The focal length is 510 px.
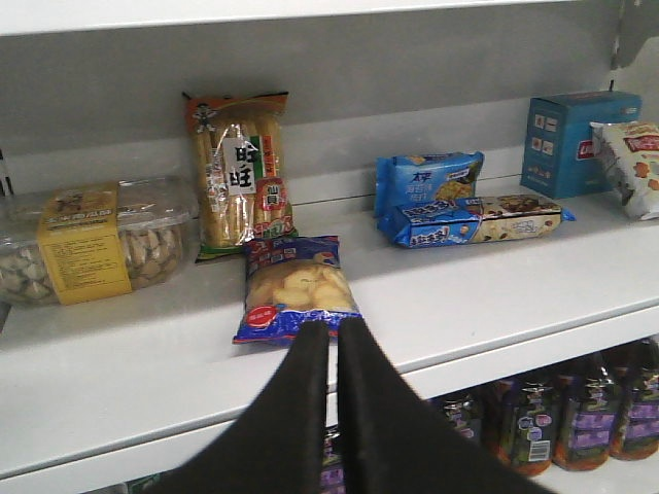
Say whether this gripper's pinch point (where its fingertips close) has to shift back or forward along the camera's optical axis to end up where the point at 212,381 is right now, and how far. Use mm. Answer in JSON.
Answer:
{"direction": "forward", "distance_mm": 311}

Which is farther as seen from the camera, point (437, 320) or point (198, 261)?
point (198, 261)

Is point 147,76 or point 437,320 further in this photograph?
point 147,76

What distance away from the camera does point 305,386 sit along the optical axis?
0.086 metres

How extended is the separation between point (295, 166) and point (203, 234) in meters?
0.168

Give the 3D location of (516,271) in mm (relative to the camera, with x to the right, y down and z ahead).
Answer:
(214, 45, 591)

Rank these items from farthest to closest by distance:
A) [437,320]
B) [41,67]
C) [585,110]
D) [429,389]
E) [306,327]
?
[585,110] > [41,67] > [437,320] > [429,389] > [306,327]

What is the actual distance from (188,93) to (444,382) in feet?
1.487

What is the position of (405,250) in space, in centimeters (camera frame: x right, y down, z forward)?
(9.4, 2.4, 64.5)

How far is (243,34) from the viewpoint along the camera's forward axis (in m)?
0.628

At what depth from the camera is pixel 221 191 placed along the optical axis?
62.5 cm

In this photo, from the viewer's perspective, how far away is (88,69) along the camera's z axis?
593mm

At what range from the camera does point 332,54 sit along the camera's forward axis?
0.672m

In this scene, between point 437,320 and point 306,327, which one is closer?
point 306,327

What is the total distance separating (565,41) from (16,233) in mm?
781

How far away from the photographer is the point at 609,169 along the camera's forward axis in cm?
73.5

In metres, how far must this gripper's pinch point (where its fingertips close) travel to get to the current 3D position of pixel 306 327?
0.014

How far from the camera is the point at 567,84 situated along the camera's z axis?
815 millimetres

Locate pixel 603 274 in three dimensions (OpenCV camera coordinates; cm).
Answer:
(30.8, 4.8, 58.1)

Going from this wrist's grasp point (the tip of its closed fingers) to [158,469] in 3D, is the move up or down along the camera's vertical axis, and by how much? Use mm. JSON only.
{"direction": "down", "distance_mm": 147}

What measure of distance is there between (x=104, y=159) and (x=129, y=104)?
3.02 inches

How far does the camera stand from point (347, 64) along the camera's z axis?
68.5 cm

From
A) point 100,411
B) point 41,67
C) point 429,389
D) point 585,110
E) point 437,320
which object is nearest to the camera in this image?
point 100,411

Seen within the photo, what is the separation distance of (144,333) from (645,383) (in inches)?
23.93

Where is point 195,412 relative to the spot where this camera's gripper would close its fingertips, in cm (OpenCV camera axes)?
(-10.6, 11.1, 27.9)

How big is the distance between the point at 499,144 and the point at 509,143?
1.7 centimetres

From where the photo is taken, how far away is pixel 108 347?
477mm
